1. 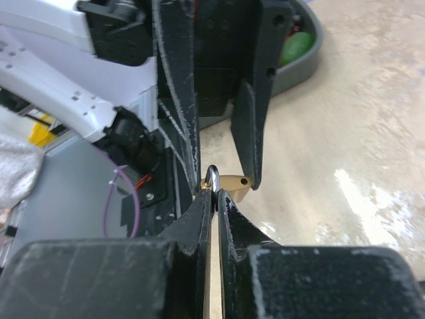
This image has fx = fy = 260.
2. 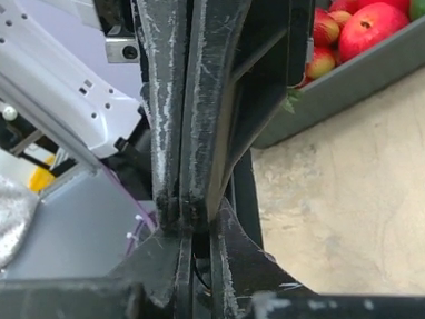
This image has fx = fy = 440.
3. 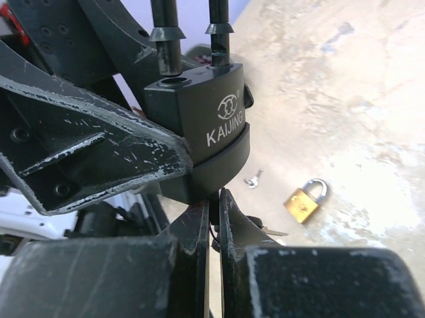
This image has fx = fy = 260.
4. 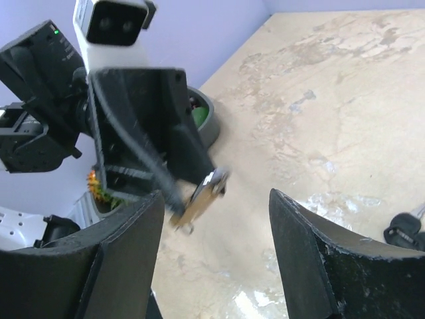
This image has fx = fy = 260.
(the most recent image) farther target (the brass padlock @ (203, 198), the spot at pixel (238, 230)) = The spot at pixel (238, 230).
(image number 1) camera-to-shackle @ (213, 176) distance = 0.164 meters.
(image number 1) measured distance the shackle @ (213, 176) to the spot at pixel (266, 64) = 0.083 meters.
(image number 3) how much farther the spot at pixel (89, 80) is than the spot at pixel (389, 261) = 0.121 meters.
